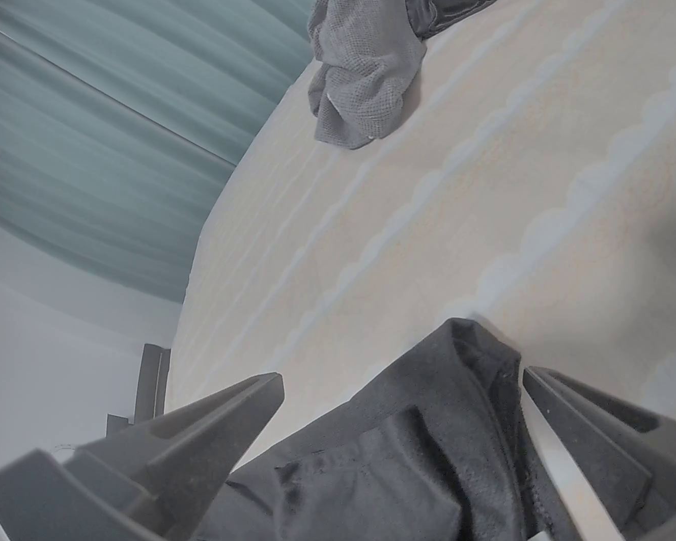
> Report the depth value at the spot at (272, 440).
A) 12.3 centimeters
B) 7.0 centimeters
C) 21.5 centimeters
C
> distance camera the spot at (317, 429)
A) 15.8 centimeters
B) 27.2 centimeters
A
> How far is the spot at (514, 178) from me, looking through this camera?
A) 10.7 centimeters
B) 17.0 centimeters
A
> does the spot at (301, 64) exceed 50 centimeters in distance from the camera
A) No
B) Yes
B
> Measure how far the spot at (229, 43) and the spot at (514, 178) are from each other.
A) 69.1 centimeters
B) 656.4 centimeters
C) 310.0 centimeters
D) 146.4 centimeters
D
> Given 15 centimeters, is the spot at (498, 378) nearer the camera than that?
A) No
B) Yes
B
